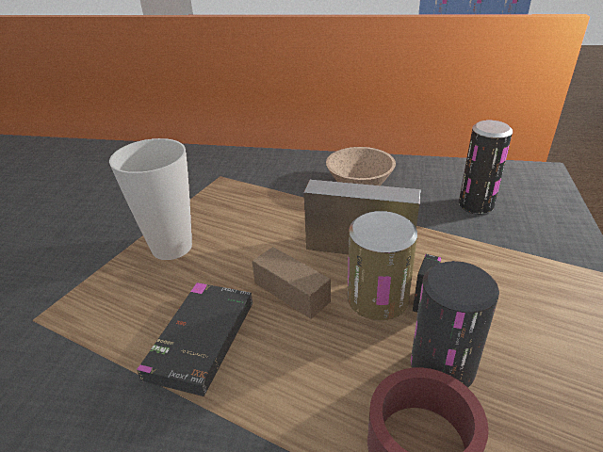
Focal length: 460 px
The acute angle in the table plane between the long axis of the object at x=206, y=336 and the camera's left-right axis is 73°.
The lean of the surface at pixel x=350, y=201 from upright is 1°.
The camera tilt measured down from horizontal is 36°.
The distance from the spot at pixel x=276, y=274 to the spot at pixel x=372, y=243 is 13.3 cm.
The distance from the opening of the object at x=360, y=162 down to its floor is 4.1 cm.
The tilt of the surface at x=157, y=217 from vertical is 7°.
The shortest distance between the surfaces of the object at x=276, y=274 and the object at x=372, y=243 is 2.0 cm.
